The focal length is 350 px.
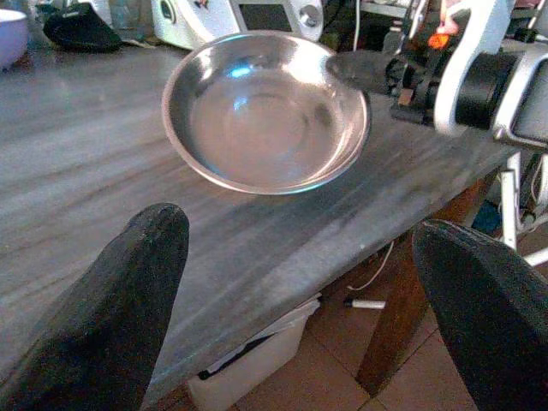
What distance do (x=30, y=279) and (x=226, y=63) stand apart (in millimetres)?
217

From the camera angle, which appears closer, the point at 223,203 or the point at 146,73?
the point at 223,203

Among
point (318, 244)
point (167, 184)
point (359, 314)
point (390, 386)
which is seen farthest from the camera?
point (359, 314)

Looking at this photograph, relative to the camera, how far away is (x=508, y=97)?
20.1 centimetres

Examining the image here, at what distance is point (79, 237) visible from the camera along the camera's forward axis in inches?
8.46

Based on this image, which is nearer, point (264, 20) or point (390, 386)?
point (264, 20)

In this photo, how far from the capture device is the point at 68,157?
29.2cm

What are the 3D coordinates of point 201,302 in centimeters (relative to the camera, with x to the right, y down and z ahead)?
(-4.0, 5.1, 18.3)

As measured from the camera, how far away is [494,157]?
0.353 meters

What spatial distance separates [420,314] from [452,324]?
62.4cm

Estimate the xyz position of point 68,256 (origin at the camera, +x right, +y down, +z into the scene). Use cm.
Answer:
(-12.1, 3.0, 20.2)

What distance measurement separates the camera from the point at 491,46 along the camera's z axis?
22.3 centimetres

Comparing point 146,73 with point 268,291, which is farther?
point 146,73

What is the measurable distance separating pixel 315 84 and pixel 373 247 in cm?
15.6

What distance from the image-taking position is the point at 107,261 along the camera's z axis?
70mm

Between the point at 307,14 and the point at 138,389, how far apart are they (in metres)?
0.665

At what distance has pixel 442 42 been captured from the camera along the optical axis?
0.230 metres

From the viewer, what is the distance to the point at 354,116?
0.927 ft

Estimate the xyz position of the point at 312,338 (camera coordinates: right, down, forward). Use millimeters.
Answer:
(97, 360, 940)

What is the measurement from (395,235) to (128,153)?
0.229 meters

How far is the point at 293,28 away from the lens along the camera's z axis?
596 mm

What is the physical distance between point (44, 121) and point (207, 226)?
23.9 cm

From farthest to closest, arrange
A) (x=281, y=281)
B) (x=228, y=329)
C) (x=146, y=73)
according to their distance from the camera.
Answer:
1. (x=146, y=73)
2. (x=281, y=281)
3. (x=228, y=329)
